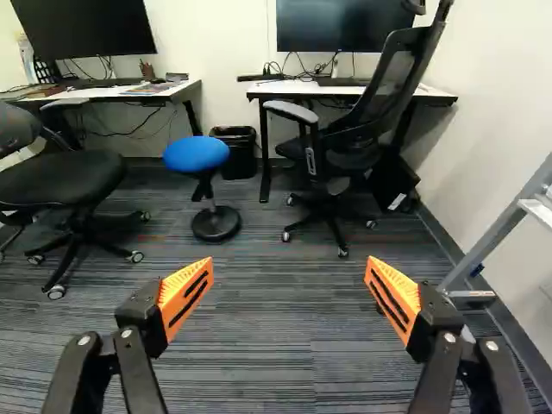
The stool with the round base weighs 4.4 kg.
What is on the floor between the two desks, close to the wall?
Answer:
A black trash bin is on the floor between the two desks.
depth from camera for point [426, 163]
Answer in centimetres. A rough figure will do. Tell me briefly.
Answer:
Around 146 centimetres.
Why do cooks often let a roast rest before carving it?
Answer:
Resting helps the meat keep its juices when it is cut.
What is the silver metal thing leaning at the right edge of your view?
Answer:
It looks like part of a ladder.
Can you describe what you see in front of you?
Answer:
I see an office with two desks holding monitors, rolling chairs, a round stool and a striped grey carpet, with my two orange-tipped gripper fingers in the foreground.
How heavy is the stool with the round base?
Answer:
4.4 kg
